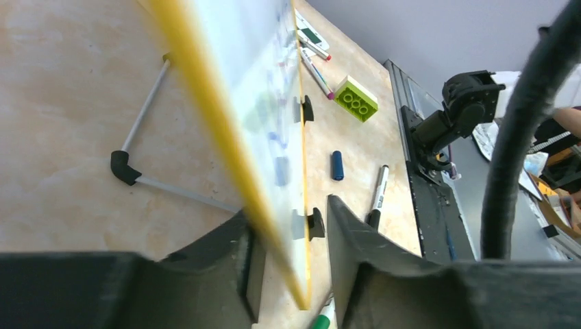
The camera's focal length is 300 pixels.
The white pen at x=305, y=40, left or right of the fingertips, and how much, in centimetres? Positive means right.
+1.7
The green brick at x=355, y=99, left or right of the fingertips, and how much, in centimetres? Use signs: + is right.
+9.2
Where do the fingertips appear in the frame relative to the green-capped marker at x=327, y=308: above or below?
above
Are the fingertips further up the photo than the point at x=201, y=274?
yes
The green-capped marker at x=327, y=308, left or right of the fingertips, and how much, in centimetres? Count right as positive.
+2.5
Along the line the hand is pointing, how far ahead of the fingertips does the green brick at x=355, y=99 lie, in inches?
11.4
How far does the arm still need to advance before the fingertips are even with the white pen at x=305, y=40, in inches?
15.8
